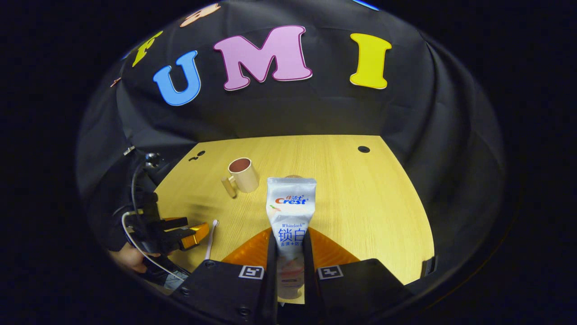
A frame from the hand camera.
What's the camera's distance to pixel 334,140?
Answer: roughly 684 millimeters
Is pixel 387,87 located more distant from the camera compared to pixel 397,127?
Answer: no
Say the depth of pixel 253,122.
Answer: roughly 706 millimeters
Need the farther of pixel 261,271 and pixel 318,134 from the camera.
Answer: pixel 318,134
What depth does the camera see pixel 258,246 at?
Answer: roughly 101 millimeters
